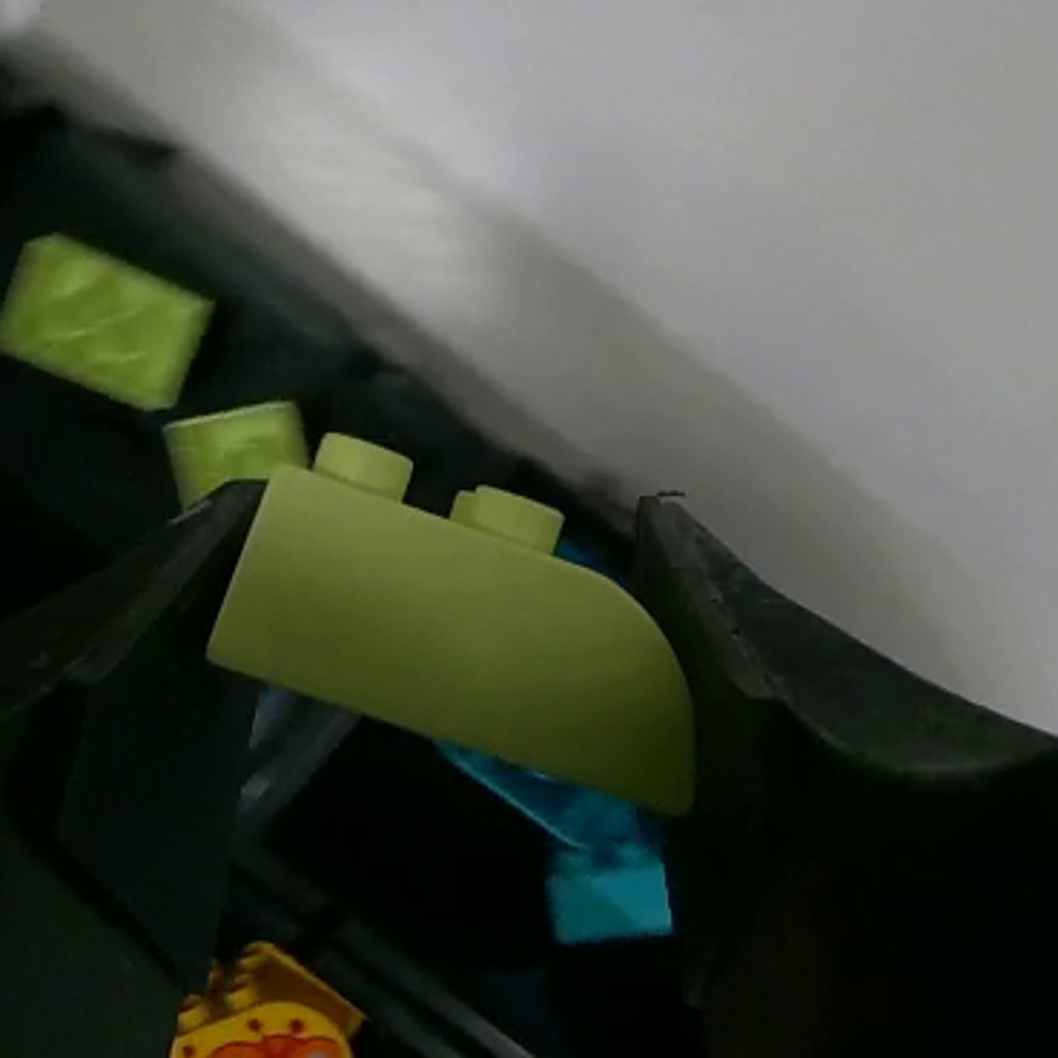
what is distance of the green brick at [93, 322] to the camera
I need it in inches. 11.9
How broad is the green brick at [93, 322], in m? 0.035
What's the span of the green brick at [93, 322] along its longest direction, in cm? 5.1
